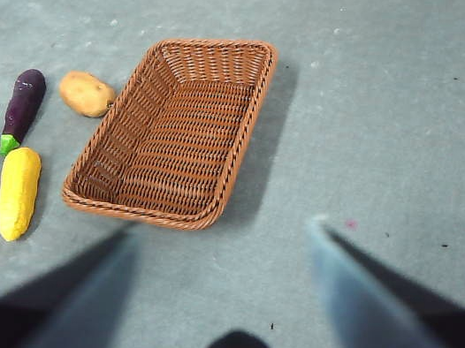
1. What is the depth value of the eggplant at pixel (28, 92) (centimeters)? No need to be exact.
I'd say 61 cm.
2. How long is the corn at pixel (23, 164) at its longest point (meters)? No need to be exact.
0.12 m or so.
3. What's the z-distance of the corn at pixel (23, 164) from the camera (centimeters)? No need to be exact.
51 cm, roughly.
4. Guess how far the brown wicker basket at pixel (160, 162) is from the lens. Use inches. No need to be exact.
Somewhere near 20 in.
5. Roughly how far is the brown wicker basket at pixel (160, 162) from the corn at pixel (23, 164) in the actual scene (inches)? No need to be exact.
7 in or so.
